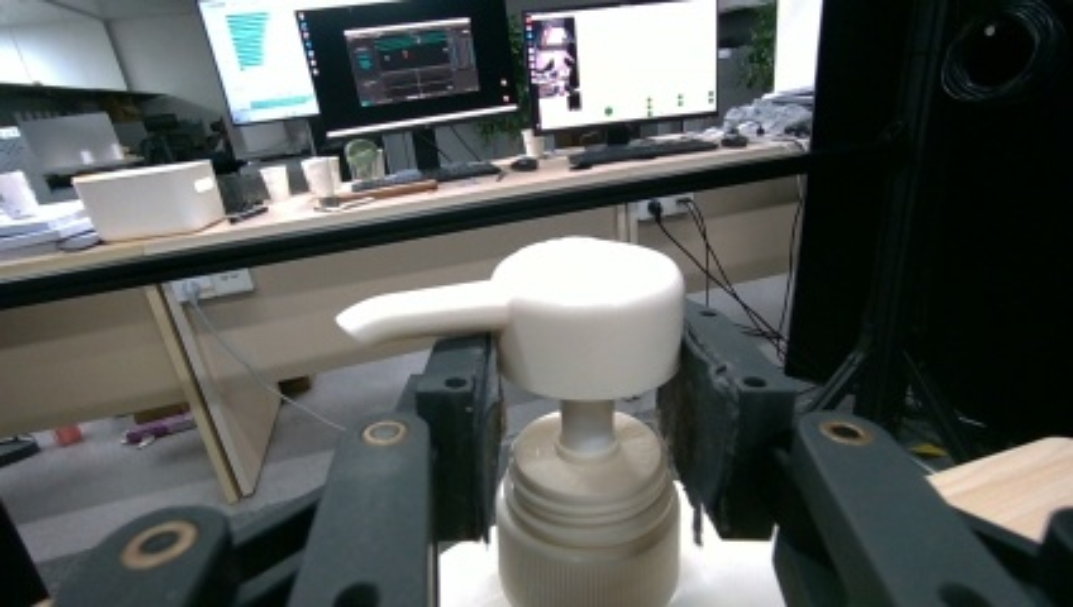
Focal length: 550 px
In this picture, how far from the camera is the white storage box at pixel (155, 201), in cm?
The white storage box at pixel (155, 201) sits about 122.4 centimeters away.
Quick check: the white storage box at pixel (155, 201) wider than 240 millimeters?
No
